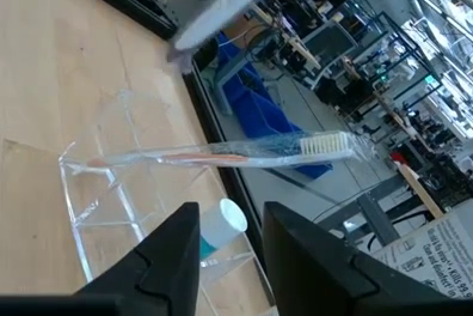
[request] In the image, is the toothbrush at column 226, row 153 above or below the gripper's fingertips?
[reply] In the image, the toothbrush at column 226, row 153 is above the gripper's fingertips.
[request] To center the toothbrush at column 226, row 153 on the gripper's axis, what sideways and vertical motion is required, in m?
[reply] Shift 0.012m to the right and 0.039m down.
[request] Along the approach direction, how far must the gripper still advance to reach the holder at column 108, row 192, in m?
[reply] About 0.179m along the axis.
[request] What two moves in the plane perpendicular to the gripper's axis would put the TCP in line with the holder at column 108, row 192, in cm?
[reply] Move 7.8cm to the left and 8.2cm down.
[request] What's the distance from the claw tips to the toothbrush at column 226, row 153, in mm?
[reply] Around 157mm to the toothbrush at column 226, row 153.
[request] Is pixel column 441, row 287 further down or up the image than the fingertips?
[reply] Pixel column 441, row 287 is further down in the image.
